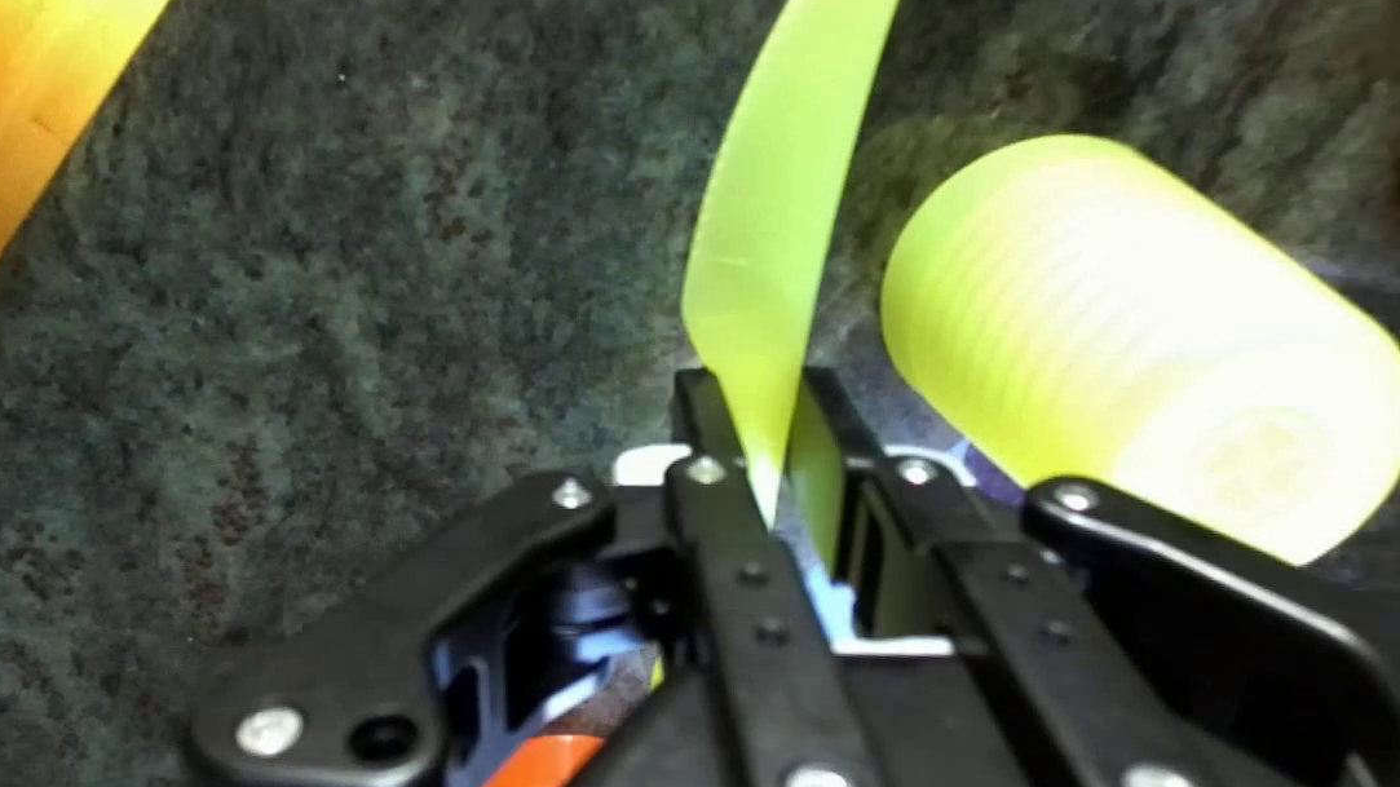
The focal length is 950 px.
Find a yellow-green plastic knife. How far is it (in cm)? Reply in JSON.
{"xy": [785, 166], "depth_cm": 15.2}
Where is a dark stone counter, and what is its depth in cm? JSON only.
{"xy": [327, 255], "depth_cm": 22.8}
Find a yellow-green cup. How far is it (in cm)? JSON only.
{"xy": [1127, 321], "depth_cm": 16.3}
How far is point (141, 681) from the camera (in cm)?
28.2
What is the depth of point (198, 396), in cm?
24.3
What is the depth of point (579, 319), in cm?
23.7
